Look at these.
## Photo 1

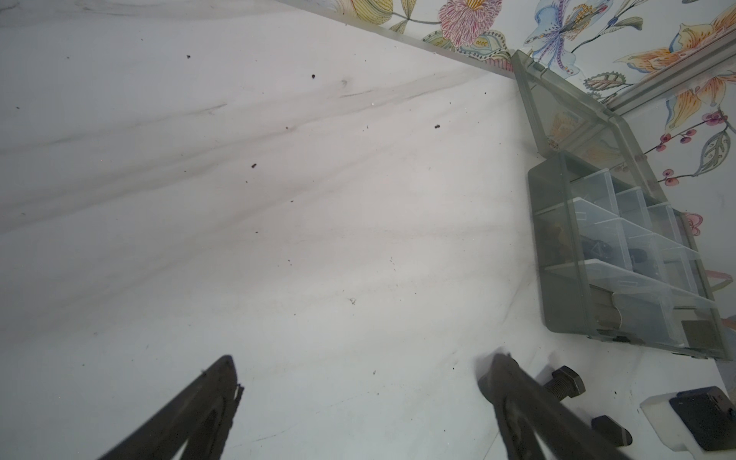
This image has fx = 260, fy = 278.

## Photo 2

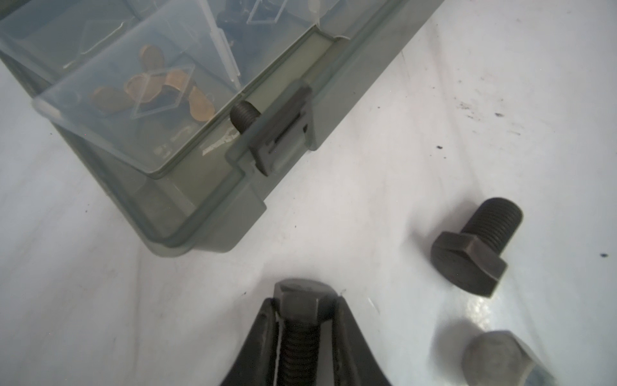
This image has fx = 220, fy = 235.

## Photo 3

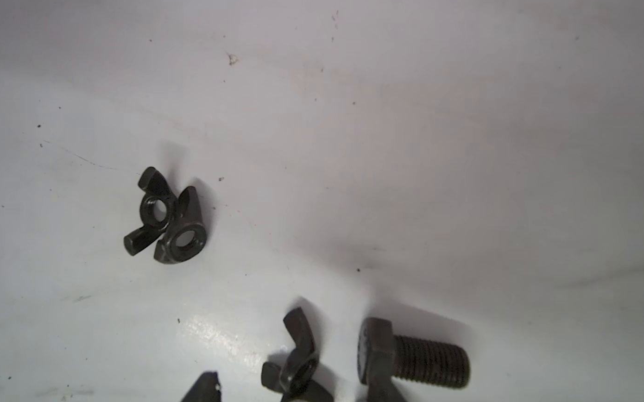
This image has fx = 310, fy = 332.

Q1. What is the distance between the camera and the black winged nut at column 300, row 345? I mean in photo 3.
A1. Roughly 13.3 centimeters from the viewpoint.

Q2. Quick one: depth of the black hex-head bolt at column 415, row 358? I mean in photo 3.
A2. I'd say 12.2 centimeters.

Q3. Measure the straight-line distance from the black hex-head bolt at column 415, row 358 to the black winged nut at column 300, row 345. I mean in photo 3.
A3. The distance is about 4.7 centimeters.

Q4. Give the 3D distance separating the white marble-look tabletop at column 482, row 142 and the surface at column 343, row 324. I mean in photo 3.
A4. I get 9.2 centimeters.

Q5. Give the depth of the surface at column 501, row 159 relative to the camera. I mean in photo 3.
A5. Maybe 13.2 centimeters.

